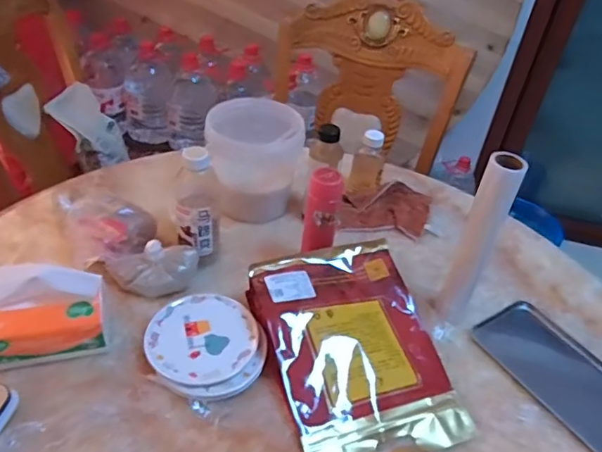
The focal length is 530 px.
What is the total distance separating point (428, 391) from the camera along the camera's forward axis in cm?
75.0

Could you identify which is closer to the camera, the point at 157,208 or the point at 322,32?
the point at 157,208

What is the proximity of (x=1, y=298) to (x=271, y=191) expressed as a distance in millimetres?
478

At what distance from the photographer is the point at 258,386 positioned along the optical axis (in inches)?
29.27

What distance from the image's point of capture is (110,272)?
0.843m

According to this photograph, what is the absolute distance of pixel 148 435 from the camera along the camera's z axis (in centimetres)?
68.0

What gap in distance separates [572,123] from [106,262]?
2.105 metres

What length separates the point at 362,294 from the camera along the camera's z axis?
2.718 ft

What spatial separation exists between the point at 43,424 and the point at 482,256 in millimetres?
635

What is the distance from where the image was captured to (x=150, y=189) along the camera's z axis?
1071mm

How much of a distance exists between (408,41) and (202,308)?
83.8cm

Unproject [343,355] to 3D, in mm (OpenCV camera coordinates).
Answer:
(59, 177, 727)

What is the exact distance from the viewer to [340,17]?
1285 millimetres

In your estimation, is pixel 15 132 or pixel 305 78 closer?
pixel 15 132

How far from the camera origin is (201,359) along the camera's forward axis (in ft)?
2.449

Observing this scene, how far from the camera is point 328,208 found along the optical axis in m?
0.822

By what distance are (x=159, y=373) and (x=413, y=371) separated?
14.06 inches

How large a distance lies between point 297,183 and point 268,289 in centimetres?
30.1

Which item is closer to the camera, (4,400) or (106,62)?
(4,400)

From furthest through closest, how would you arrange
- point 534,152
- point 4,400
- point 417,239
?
1. point 534,152
2. point 417,239
3. point 4,400

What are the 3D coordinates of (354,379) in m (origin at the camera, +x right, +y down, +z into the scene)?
(0.076, 0.216, 0.743)

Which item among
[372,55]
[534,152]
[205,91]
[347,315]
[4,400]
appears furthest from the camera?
[534,152]

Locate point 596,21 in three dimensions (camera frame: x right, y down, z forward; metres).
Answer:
(1.141, -0.790, 2.028)
